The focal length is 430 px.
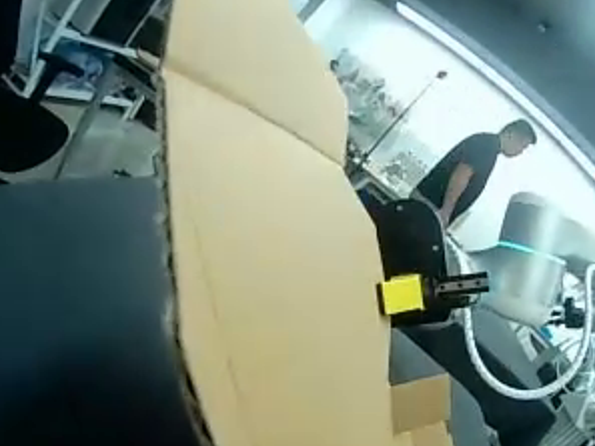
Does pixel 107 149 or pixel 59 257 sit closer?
pixel 59 257

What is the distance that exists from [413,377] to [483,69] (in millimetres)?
4431

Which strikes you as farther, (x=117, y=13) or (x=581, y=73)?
(x=581, y=73)

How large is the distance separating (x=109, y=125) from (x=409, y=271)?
10.667 ft

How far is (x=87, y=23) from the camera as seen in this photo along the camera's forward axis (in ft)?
7.465

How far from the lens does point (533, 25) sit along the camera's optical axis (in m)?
3.664

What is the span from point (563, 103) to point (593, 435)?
11.853 feet

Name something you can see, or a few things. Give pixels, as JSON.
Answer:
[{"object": "cardboard", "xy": [263, 281]}]

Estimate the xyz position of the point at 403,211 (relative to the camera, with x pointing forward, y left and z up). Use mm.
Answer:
(372, -95, 12)

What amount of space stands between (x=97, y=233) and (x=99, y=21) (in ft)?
8.767

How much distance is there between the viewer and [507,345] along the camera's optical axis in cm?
141.9

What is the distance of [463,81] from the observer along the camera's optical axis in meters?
4.535

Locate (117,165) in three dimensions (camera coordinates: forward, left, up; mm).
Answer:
(2537, 1154, 417)

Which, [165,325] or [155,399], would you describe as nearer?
[155,399]

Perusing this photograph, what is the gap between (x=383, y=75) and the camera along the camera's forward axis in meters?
4.737

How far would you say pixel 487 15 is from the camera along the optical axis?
3873mm

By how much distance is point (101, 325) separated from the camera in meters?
0.308

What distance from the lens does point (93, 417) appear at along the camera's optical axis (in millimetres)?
230
